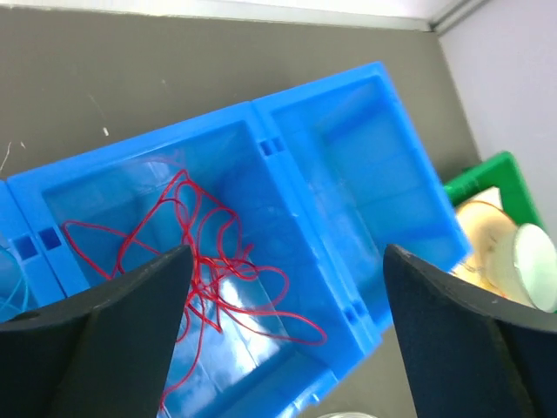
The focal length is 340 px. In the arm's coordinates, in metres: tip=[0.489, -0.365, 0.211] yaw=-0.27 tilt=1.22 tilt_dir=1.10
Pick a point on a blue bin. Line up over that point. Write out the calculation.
Blue bin: pixel (348, 287)
Where the gripper would land: (189, 283)
Gap right in the picture ≈ 0.092 m
Gap up in the picture ≈ -0.007 m
Picture right, in the arm's axes = (cos(yaw), sin(yaw)) = (cos(-0.27), sin(-0.27)) = (0.964, -0.267)
Picture up, in the arm's axes = (-sin(yaw), cos(yaw)) = (0.267, 0.964)
Move = gap right * picture right + gap up * picture up = 0.092 * (0.964, -0.267) + (-0.007) * (0.267, 0.964) = (0.087, -0.031) m
Target = tip + move = (0.489, -0.365) + (0.087, -0.031) = (0.576, -0.396) m
Distance to move = sqrt(0.087^2 + (-0.031)^2) = 0.092 m
Lined up before the move (within 0.02 m)? 0.092 >= 0.02, so no
